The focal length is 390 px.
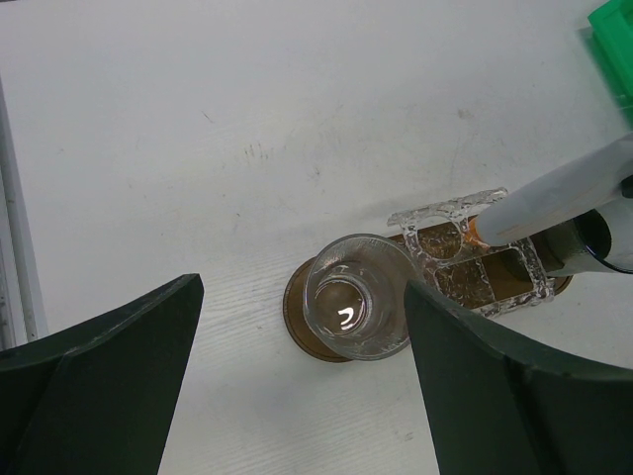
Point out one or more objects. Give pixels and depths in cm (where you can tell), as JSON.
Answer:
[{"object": "tray", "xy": [300, 318]}, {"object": "cup", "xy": [356, 297], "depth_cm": 33.4}]

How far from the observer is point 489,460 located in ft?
0.255

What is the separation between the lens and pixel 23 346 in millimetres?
79

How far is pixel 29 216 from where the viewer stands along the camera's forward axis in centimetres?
37.2

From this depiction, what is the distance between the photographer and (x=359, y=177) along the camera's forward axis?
422 millimetres

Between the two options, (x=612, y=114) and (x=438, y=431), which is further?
(x=612, y=114)

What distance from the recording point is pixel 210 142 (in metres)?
0.412

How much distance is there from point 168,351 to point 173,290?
0.019 m

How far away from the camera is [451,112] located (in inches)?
17.98

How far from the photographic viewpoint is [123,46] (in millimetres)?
428

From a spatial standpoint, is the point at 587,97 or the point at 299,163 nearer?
the point at 299,163

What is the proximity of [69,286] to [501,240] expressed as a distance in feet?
1.244

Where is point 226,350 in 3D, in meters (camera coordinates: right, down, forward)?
(-0.082, 0.102, 0.363)

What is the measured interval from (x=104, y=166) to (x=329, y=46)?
11.32 inches

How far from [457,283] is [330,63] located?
0.986ft

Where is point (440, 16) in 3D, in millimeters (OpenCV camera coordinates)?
(161, -287, 490)

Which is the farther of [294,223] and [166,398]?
[294,223]

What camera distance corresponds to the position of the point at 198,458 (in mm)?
339
